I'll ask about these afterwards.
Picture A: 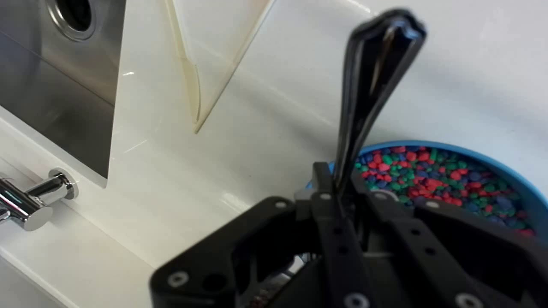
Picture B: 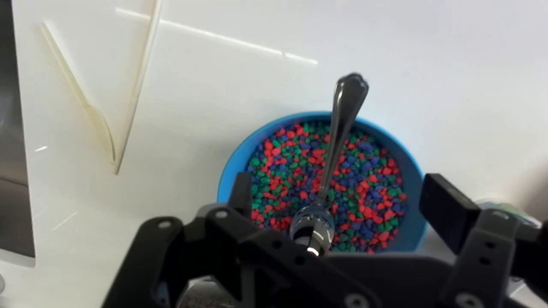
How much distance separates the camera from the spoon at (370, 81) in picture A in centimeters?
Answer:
It's 11.1 cm away.
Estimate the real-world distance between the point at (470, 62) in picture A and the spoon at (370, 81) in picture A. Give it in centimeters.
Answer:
About 15.0 cm apart.
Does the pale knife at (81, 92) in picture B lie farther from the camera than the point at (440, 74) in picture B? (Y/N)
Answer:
Y
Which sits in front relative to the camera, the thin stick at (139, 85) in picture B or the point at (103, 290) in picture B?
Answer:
The thin stick at (139, 85) in picture B is closer to the camera.
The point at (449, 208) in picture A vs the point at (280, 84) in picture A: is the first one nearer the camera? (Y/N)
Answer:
Y
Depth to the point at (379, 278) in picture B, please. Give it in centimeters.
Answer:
The camera is 8.7 cm from the point at (379, 278) in picture B.
